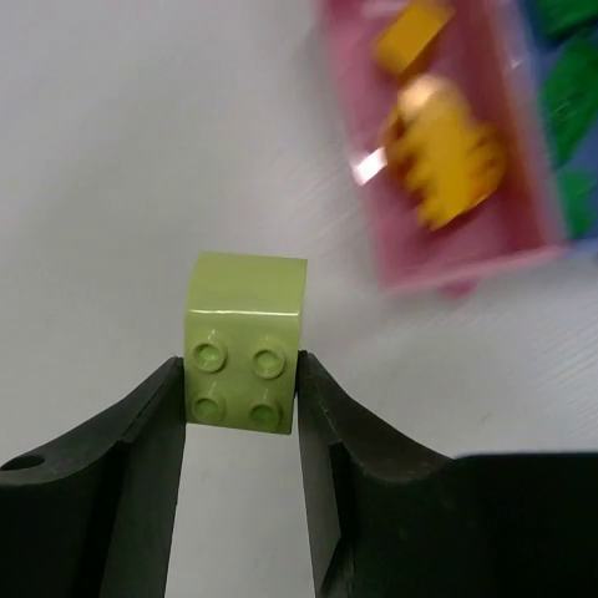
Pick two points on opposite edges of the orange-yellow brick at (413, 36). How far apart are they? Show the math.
Real size ≈ 2.3 cm
Edges: (392, 25), (430, 45)
Size in the image = √((430 − 392)² + (45 − 25)²) = 43 px
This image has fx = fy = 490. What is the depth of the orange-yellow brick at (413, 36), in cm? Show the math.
Distance from the camera = focal length × real size ÷ size in the image = 490 × 2.3 ÷ 43 = 26.2 cm
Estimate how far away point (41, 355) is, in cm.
32.8
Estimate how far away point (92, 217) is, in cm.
31.5
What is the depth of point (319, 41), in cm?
28.1
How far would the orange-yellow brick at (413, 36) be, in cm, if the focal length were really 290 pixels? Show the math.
Distance from the camera = focal length × real size ÷ size in the image = 290 × 2.3 ÷ 43 = 15.5 cm
